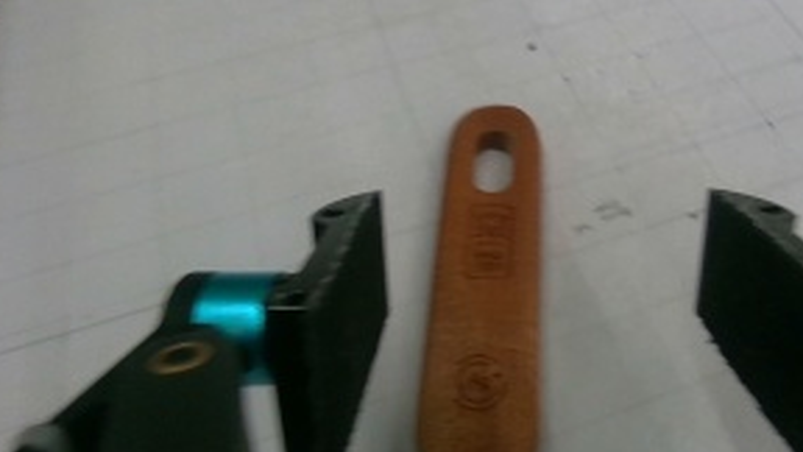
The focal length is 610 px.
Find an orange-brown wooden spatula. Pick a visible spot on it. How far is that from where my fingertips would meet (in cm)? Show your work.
Where the fingertips would meet: at (529, 249), depth ≈ 11.2 cm
Orange-brown wooden spatula: at (489, 297), depth ≈ 13.2 cm
Ahead = object depth − fingertip depth = 13.2 − 11.2 = 2.0 cm
Right of the fingertips ≈ -0.7 cm
Down from the fingertips ≈ 1.2 cm
Distance = √(ahead² + right² + down²) = √(2.0² + (-0.7)² + 1.2²) = 2.4 cm
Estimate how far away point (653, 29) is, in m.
0.19
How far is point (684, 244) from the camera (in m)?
0.15
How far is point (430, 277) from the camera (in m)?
0.15
